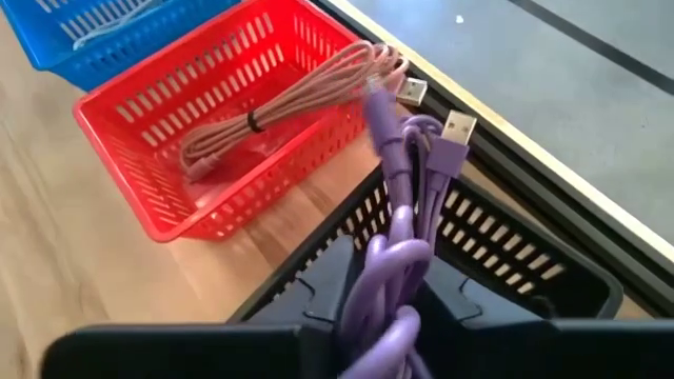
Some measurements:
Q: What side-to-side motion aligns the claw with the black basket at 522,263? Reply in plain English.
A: To line the gripper up with the black basket at 522,263, it needs to move 0.076 m right.
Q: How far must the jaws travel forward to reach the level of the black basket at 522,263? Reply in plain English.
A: Measured along the approach axis, the fingertips are short of the black basket at 522,263 by 0.045 m.
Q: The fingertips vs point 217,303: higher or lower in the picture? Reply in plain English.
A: In the picture, the fingertips appear higher than point 217,303.
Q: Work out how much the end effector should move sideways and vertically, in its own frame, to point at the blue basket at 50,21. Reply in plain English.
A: In the gripper's frame, pointing the fingers straight at the blue basket at 50,21 calls for a shift of 0.247 m left and 0.087 m up.
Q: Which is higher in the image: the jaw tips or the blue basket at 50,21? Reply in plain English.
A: The blue basket at 50,21 is higher in the image.
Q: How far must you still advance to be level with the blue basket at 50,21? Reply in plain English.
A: To be level with the blue basket at 50,21, the gripper must still advance 0.204 m.
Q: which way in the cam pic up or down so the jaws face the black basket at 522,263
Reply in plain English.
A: In the wrist camera frame, the gripper points at the black basket at 522,263 by going down.
